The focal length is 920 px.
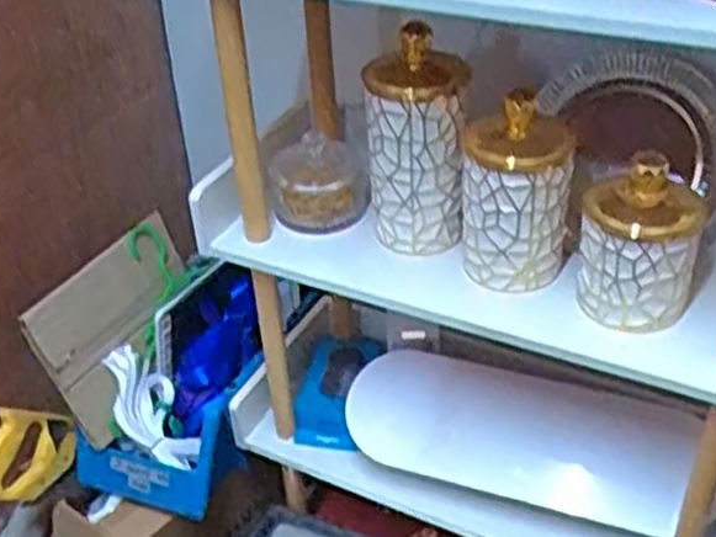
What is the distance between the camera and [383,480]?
119.1cm

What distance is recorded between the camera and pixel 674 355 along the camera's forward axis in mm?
851

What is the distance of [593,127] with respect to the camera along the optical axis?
41.04 inches

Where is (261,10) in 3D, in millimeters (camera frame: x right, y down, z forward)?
(-109, -292, 1042)

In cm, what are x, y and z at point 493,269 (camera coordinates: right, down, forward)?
(13.6, 0.1, 92.2)

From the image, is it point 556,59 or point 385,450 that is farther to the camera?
point 385,450

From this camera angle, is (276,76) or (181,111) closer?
(276,76)

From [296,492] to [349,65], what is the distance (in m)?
0.58

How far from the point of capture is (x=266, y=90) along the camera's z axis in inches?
44.84

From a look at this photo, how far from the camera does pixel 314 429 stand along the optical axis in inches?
48.56

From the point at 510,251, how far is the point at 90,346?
623 millimetres

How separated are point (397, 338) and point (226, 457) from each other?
280mm

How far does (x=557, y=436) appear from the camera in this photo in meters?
1.19

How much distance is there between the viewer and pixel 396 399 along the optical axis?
3.823ft

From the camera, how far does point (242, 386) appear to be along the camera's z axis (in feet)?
4.04

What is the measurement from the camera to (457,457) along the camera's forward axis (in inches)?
46.53

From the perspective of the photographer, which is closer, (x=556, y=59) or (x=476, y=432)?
(x=556, y=59)

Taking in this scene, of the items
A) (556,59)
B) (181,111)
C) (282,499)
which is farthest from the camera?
(181,111)

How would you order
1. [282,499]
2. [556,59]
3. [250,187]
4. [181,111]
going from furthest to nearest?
[181,111]
[282,499]
[250,187]
[556,59]

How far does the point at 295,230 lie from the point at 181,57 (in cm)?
84.2

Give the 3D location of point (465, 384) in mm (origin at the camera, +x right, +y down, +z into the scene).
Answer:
(133, 145, 1144)

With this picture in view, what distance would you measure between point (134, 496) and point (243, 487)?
0.14 m

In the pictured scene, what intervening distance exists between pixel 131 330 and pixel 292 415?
10.22 inches
